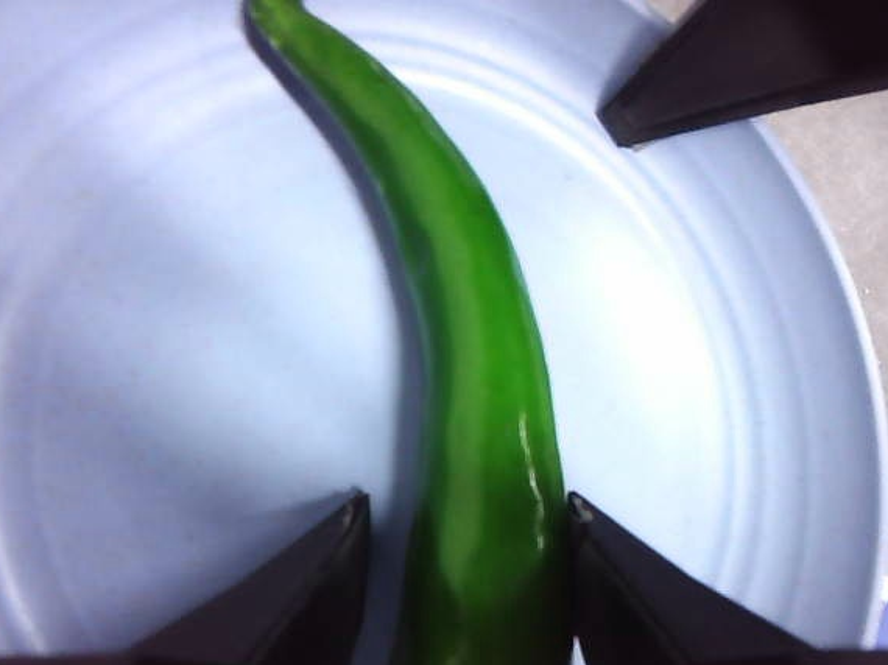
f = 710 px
Point to the pepper, then give the depth in cm.

(x=479, y=391), 12.8 centimetres

Camera-to-plate at (x=145, y=312) range?

13.3 centimetres

